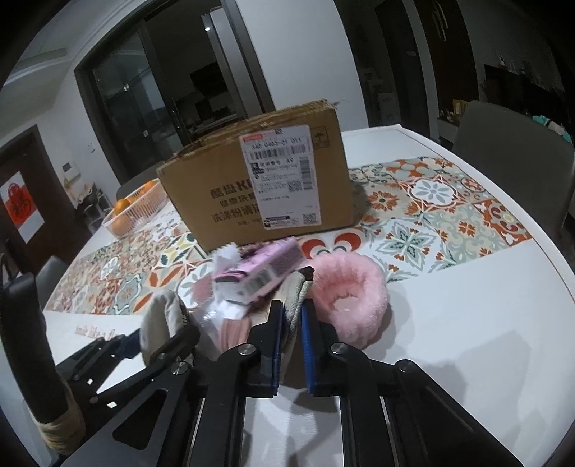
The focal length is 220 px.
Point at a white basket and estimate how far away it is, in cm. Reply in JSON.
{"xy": [146, 205], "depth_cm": 54.2}
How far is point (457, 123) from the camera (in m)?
1.459
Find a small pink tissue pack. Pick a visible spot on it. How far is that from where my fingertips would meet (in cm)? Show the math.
Where the fingertips would meet: pixel (292, 308), depth ≈ 12.9 cm
Small pink tissue pack: pixel (262, 271), depth ≈ 15.7 cm
Ahead = object depth - fingertip depth = 15.7 - 12.9 = 2.8 cm
Right of the fingertips ≈ -2.1 cm
Down from the fingertips ≈ -1.9 cm
Straight-line distance = √(ahead² + right² + down²) = √(2.8² + (-2.1)² + (-1.9)²) = 4.0 cm
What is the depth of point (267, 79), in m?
1.099
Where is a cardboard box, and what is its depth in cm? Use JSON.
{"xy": [288, 155], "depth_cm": 21.6}
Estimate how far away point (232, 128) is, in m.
0.325
